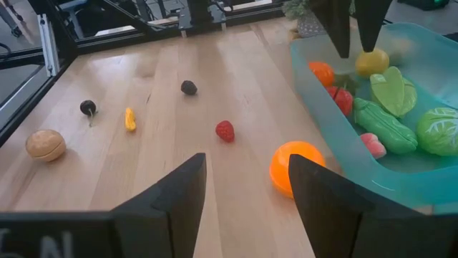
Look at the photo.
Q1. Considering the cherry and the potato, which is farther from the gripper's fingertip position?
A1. The cherry.

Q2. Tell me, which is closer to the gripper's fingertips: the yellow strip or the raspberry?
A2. The raspberry.

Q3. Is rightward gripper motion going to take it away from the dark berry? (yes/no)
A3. Yes.

